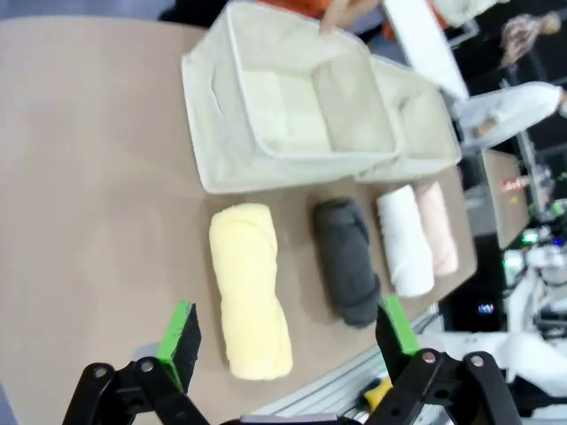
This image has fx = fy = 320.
### Could you tell me whether the yellow towel at pixel [248, 300] would fit into a gap 0.09 metres wide?
Yes.

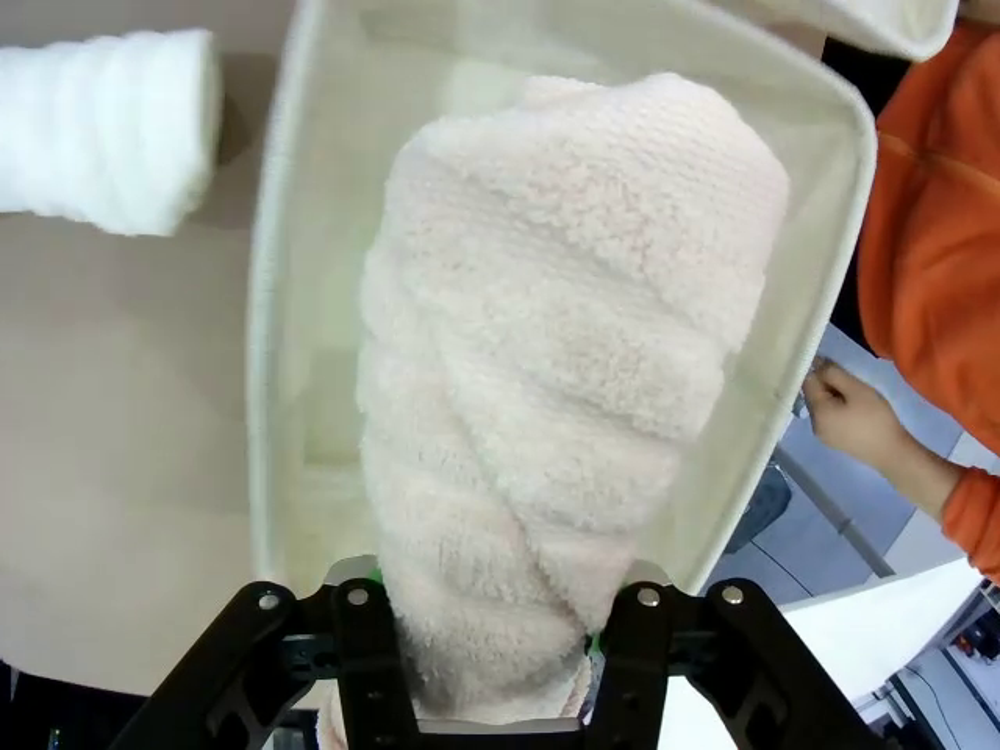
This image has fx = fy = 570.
### Could you tell me whether the pink towel at pixel [563, 391] would fit into a gap 0.081 metres wide?
Yes.

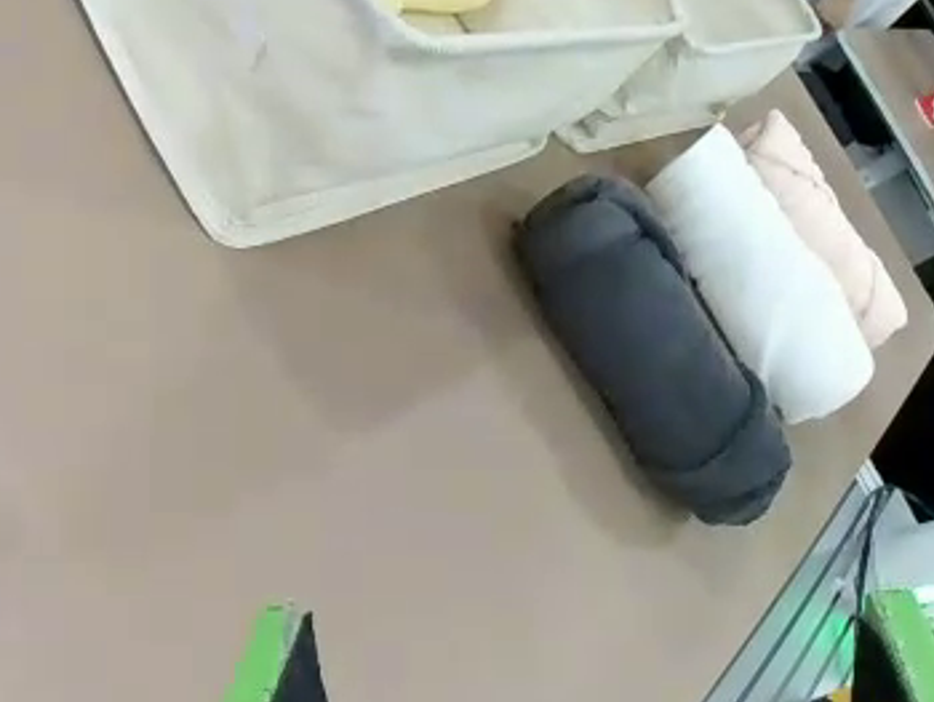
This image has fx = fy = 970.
### Could you tell me whether the grey towel at pixel [655, 345] would fit into a gap 0.061 metres wide?
No.

